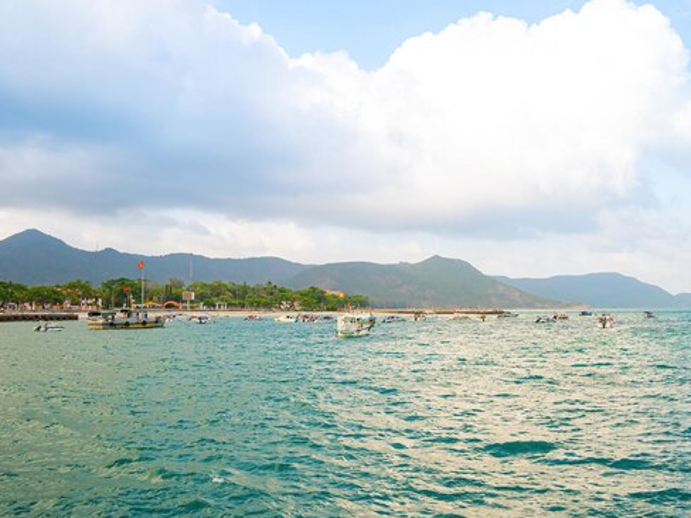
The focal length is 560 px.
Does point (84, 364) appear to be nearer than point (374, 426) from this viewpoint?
No

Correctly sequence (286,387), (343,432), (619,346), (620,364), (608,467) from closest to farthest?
(608,467), (343,432), (286,387), (620,364), (619,346)

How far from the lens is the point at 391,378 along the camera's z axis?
148ft

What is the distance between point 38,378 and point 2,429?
2128 centimetres

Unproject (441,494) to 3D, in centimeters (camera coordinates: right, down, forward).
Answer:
(286, 707, 1672)

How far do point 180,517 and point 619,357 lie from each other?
58.7 meters

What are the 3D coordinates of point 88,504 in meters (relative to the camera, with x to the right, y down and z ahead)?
(-7.27, 6.97, 15.73)

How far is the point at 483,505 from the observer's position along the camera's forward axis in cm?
1577

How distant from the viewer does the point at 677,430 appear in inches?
998

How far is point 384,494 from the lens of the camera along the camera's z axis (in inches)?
658

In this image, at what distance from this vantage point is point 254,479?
1843 centimetres

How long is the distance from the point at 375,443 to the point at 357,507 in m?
7.59

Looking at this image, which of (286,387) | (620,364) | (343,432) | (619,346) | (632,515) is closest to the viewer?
(632,515)

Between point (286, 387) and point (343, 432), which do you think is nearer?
point (343, 432)

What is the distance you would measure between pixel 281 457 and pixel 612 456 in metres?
12.5

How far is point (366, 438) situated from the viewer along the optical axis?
24301 mm

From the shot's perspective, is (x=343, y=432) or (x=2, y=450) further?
(x=343, y=432)

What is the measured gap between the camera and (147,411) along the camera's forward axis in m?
30.6

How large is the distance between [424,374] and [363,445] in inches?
1003

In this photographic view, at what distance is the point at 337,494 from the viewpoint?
55.2 feet

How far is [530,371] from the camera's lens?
4926 centimetres

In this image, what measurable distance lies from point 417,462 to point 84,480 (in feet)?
37.1

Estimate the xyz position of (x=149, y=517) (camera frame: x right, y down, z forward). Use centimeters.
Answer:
(-521, 688, 1479)
